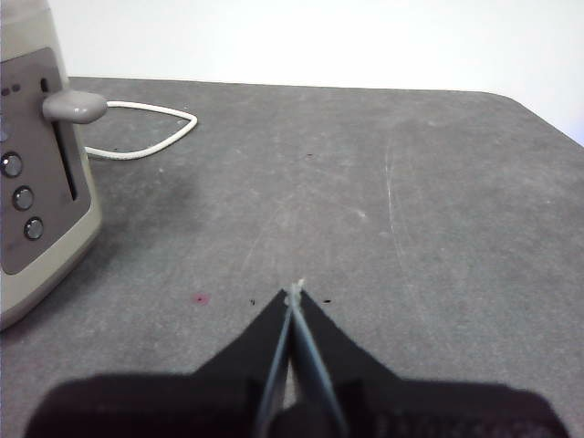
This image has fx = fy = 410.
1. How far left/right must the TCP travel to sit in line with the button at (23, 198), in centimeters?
15.2 cm left
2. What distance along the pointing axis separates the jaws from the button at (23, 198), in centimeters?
roughly 10.2 cm
